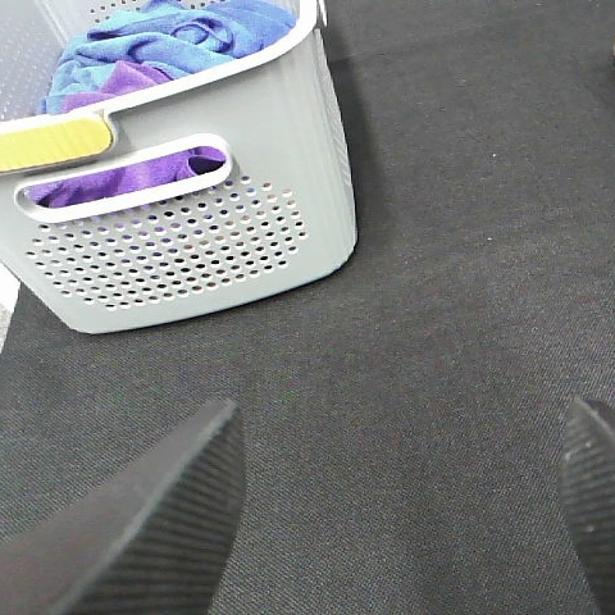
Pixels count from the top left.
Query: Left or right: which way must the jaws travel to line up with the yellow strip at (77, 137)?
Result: left
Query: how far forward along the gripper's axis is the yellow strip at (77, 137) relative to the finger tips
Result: about 0.232 m
